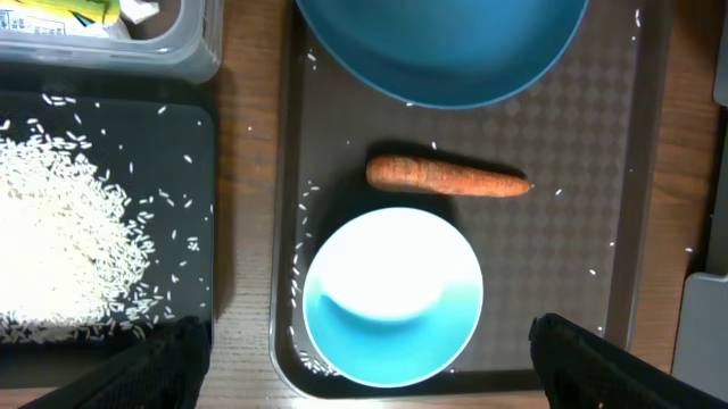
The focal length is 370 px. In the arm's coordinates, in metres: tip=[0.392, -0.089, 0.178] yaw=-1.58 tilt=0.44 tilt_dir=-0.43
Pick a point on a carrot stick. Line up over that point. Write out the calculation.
Carrot stick: pixel (398, 174)
Spot straight below the gripper: (319, 236)
Gap right in the picture: about 0.052 m
Gap up in the picture: about 0.045 m
Picture right, in the arm's axes = (cos(yaw), sin(yaw)) = (cos(-1.58), sin(-1.58)) = (-0.009, -1.000)
Picture up, in the arm's axes = (-sin(yaw), cos(yaw)) = (1.000, -0.009)
Move = gap right * picture right + gap up * picture up = 0.052 * (-0.009, -1.000) + 0.045 * (1.000, -0.009) = (0.045, -0.052) m
Goal = tip + move = (0.392, -0.089) + (0.045, -0.052) = (0.437, -0.141) m
Length of the move = sqrt(0.045^2 + (-0.052)^2) = 0.069 m
Lined up to begin with (within 0.02 m)? 0.069 >= 0.02, so no
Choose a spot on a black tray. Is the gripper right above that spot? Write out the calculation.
Black tray: pixel (572, 131)
Spot straight below the gripper: (319, 236)
Gap right in the picture: about 0.204 m
Gap up in the picture: about 0.084 m
Picture right, in the arm's axes = (cos(yaw), sin(yaw)) = (cos(-1.58), sin(-1.58)) = (-0.009, -1.000)
Picture up, in the arm's axes = (-sin(yaw), cos(yaw)) = (1.000, -0.009)
Move = gap right * picture right + gap up * picture up = 0.204 * (-0.009, -1.000) + 0.084 * (1.000, -0.009) = (0.082, -0.205) m
Goal = tip + move = (0.392, -0.089) + (0.082, -0.205) = (0.474, -0.294) m
Length of the move = sqrt(0.082^2 + (-0.205)^2) = 0.221 m
Lined up (within 0.02 m)? 0.221 >= 0.02, so no
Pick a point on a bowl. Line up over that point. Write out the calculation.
Bowl: pixel (393, 288)
Spot straight below the gripper: (319, 236)
Gap right in the picture: about 0.055 m
Gap up in the picture: about -0.040 m
Picture right, in the arm's axes = (cos(yaw), sin(yaw)) = (cos(-1.58), sin(-1.58)) = (-0.009, -1.000)
Picture up, in the arm's axes = (-sin(yaw), cos(yaw)) = (1.000, -0.009)
Move = gap right * picture right + gap up * picture up = 0.055 * (-0.009, -1.000) + (-0.040) * (1.000, -0.009) = (-0.040, -0.055) m
Goal = tip + move = (0.392, -0.089) + (-0.040, -0.055) = (0.352, -0.144) m
Length of the move = sqrt((-0.040)^2 + (-0.055)^2) = 0.068 m
Lined up to begin with (within 0.02 m)? 0.068 >= 0.02, so no
